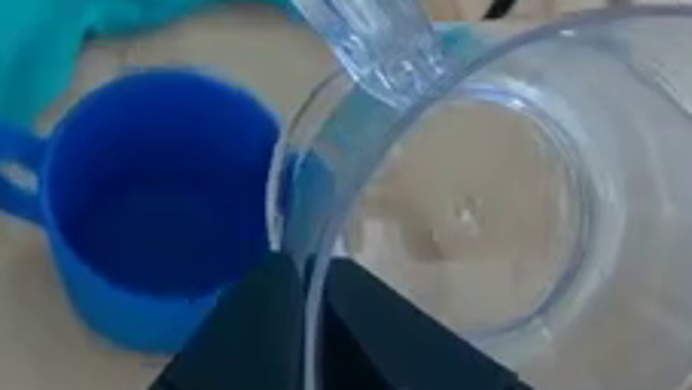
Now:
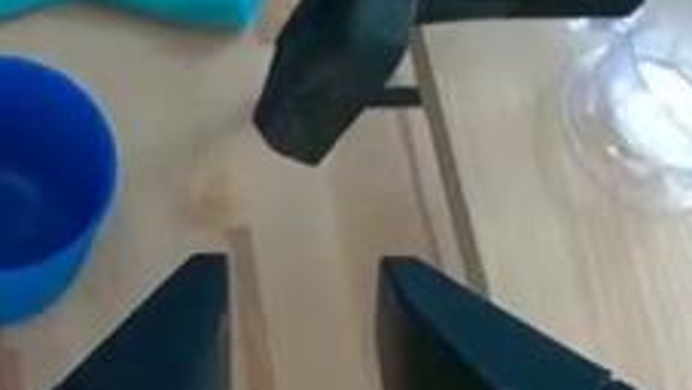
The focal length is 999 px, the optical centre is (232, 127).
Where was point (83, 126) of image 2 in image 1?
[253, 133]
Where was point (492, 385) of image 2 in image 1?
on the gripper
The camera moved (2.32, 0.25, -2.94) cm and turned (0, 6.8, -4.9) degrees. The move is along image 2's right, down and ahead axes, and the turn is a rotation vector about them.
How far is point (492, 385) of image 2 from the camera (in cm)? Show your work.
Match in image 1: it moves with the camera, so can't triangulate
Estimated depth ≈ 7.6 cm
